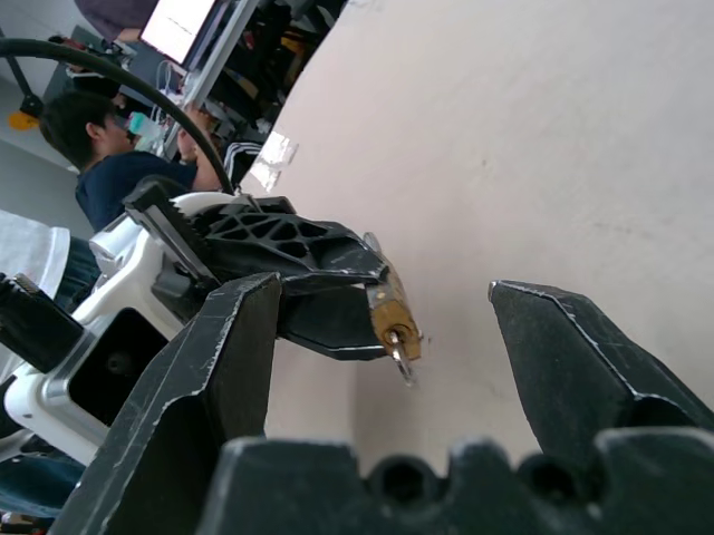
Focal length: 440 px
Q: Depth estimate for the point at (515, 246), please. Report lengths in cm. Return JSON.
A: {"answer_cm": 20.3}
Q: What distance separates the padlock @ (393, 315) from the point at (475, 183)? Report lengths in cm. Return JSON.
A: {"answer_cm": 15.4}
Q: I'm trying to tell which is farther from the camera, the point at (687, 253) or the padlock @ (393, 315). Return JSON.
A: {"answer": "point at (687, 253)"}
